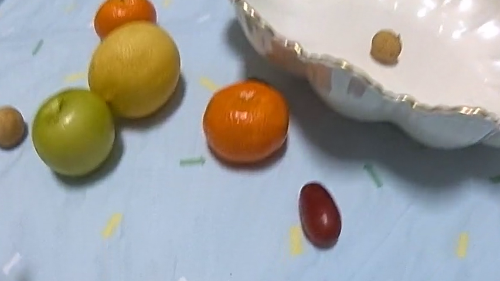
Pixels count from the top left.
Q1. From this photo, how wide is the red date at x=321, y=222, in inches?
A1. 0.8 in

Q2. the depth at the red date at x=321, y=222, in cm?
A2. 17.0 cm

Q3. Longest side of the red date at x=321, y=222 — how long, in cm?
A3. 3.4 cm

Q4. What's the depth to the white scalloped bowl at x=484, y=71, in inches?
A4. 9.4 in

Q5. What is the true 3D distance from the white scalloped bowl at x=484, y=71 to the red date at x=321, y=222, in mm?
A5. 211 mm

